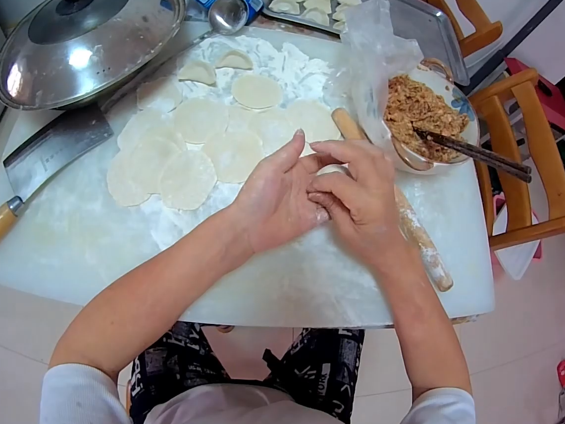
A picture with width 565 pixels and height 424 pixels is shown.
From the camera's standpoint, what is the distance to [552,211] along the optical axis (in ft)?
1.430

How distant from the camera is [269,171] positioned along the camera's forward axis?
0.271 metres

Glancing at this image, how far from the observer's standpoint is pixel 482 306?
0.378 meters

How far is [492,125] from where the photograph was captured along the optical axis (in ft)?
1.992

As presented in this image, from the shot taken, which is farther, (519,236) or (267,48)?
(519,236)

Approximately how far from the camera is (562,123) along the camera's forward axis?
40.15 inches

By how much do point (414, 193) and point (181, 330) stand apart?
1.634 ft

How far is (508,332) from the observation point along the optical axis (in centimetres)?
134.3

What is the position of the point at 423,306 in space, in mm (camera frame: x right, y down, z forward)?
(155, 105, 300)

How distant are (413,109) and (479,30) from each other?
539 millimetres

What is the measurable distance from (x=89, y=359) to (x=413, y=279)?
0.335 m

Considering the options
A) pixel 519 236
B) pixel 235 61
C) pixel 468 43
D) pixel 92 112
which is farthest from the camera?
pixel 468 43

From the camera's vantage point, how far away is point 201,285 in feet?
0.896

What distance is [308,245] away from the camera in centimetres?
35.3

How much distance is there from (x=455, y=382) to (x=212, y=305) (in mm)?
302

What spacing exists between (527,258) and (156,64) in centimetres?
154.7

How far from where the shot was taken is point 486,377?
4.211ft

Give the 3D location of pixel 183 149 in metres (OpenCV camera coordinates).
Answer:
(-0.121, -0.076, 0.353)

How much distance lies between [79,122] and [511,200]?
0.816 m

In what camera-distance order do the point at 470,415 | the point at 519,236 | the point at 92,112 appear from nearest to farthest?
the point at 470,415
the point at 92,112
the point at 519,236

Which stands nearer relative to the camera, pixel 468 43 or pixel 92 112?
pixel 92 112

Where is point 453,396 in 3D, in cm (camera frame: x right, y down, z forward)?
(19.7, 21.9, 26.9)

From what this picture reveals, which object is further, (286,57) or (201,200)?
(286,57)
